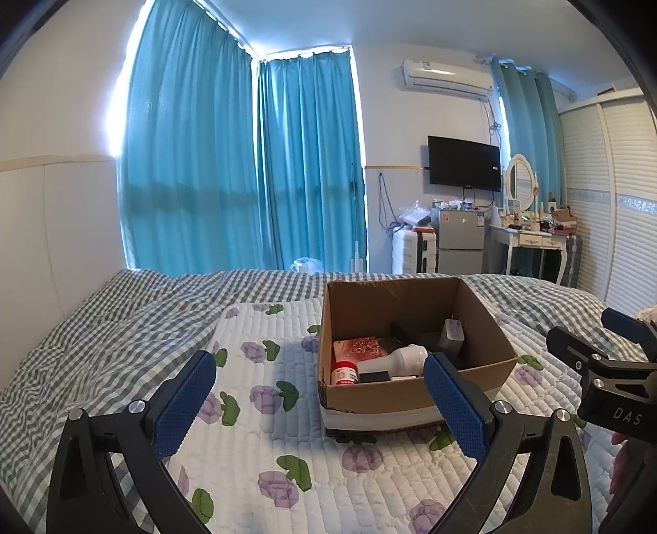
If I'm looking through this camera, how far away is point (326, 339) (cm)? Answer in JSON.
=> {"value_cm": 28.8}
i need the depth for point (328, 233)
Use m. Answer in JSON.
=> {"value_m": 2.295}
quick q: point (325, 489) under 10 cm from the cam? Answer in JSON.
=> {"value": false}
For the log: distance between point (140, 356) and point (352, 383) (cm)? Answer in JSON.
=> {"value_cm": 27.3}
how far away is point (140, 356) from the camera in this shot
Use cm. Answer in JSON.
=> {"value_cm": 25.4}
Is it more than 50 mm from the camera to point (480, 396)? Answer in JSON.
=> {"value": true}
